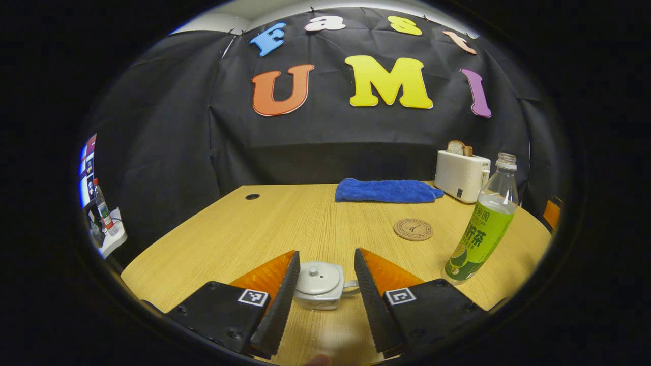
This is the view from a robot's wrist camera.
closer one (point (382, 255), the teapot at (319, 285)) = The teapot at (319, 285)
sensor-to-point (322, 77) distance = 22 inches
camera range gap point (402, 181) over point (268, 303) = 20 inches
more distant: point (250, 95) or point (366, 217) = Point (250, 95)
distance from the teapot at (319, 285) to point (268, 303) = 3 inches
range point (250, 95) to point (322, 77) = 14 inches
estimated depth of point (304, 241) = 12 inches
